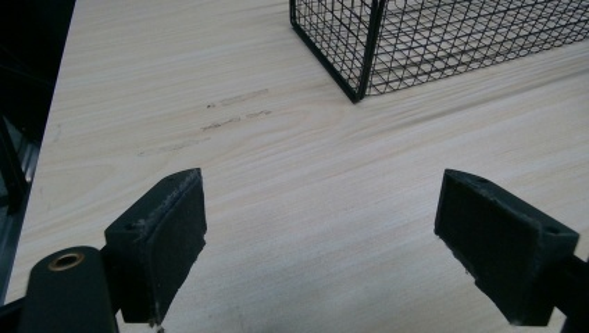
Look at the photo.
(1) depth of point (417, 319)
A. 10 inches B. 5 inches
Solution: B
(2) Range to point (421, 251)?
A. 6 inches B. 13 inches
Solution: A
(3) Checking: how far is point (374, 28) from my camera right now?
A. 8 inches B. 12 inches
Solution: A
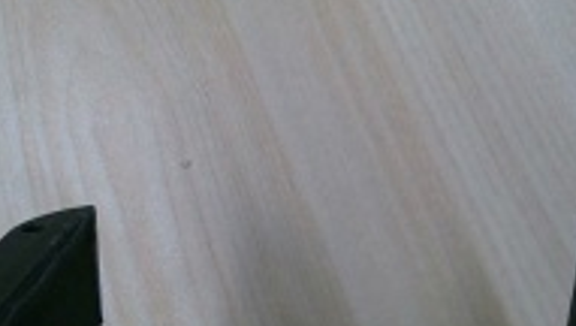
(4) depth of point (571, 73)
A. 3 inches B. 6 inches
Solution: B
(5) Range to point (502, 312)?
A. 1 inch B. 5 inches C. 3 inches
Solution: B
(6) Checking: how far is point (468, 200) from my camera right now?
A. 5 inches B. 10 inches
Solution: A
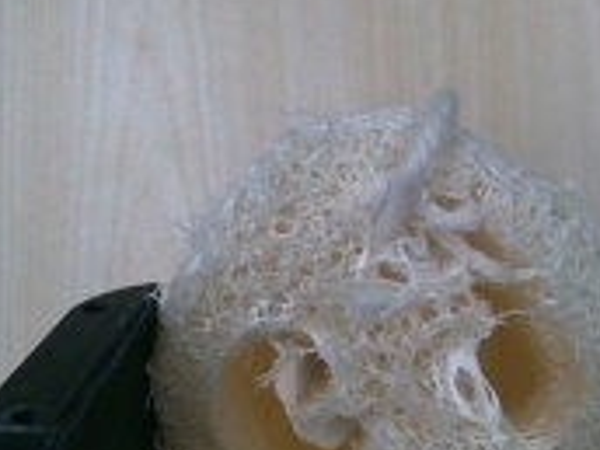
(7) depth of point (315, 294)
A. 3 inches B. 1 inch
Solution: A
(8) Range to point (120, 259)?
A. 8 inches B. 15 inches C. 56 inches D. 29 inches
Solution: A
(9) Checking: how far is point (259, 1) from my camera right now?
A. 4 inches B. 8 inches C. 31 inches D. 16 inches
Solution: B
